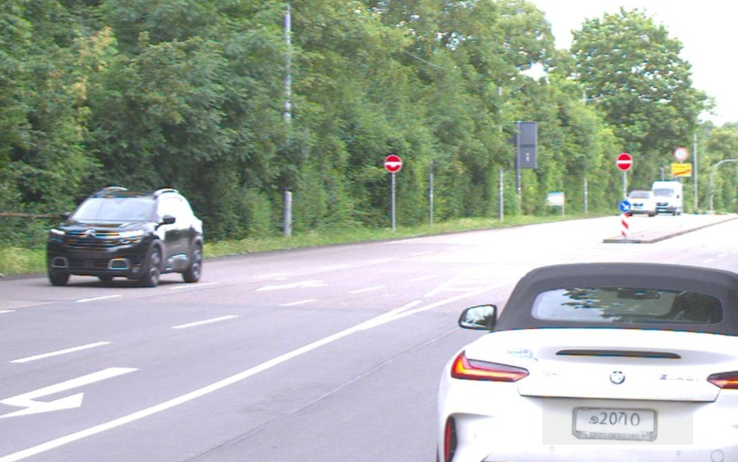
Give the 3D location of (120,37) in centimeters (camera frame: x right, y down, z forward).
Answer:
(-551, -427, 5271)

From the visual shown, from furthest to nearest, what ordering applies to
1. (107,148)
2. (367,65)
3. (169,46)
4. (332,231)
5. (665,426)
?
(367,65) > (332,231) > (169,46) > (107,148) > (665,426)

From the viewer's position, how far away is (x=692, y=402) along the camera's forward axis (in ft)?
34.9

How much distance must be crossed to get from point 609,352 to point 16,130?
36890mm

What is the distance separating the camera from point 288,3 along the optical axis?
58935 millimetres

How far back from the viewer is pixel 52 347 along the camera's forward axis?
24966 millimetres

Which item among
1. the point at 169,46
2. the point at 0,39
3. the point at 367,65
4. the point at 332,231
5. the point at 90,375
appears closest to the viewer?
the point at 90,375

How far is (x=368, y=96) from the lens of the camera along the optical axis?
262 ft

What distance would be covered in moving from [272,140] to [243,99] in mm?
2941

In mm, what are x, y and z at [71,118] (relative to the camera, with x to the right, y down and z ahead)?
(-6205, -2335, 49535)

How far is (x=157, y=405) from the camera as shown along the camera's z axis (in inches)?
740

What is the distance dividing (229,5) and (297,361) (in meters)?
34.7

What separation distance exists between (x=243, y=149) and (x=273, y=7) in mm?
8468

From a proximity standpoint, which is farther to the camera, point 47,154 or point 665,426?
point 47,154

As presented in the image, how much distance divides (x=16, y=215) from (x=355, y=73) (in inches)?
1325

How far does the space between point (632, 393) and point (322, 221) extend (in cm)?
6105

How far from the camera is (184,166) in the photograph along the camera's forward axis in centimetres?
5780

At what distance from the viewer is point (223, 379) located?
2134 cm

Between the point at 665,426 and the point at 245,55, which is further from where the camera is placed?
the point at 245,55

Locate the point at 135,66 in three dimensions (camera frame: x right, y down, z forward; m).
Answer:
(-5.17, -3.60, 52.51)

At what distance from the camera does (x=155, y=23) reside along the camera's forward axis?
57.0 m

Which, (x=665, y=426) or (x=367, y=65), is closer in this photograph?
(x=665, y=426)

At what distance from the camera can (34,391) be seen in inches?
778
